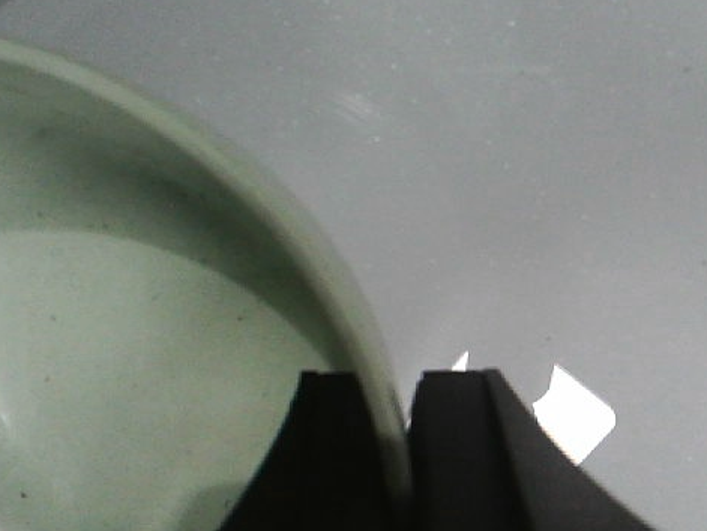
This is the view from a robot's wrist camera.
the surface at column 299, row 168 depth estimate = 17.3 cm.
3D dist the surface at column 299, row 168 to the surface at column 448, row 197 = 3.6 cm.
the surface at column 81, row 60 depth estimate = 17.8 cm.
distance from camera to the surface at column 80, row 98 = 14.1 cm.
